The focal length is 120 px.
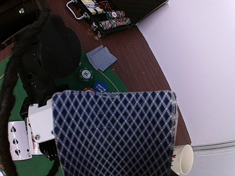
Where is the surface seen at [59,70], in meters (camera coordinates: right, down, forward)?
(-0.062, -0.018, 0.119)

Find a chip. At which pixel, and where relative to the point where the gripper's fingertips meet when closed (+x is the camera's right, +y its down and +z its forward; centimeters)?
[86, 74], offset (-9.1, -8.9, 24.0)

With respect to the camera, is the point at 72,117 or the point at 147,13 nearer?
the point at 72,117

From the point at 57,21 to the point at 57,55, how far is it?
0.114 feet

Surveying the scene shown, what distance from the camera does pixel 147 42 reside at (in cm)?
60.7

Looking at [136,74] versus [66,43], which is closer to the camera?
[66,43]

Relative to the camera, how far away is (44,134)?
0.134m

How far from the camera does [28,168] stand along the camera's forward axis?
0.592 ft

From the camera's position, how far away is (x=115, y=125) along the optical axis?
1.99 inches

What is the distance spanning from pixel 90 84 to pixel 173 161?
32.0 centimetres

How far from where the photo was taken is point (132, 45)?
1.721 ft

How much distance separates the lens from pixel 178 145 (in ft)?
1.619

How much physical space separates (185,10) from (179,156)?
0.561 m

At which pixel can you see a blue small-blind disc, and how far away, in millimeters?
(100, 87), 354 millimeters

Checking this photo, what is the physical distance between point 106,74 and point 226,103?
53.4 centimetres

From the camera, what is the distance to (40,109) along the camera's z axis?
0.161 metres

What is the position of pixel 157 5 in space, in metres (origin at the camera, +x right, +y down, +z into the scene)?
(0.173, -0.365, 0.458)

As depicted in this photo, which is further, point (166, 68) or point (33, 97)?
point (166, 68)

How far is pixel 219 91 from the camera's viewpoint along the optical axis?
424mm
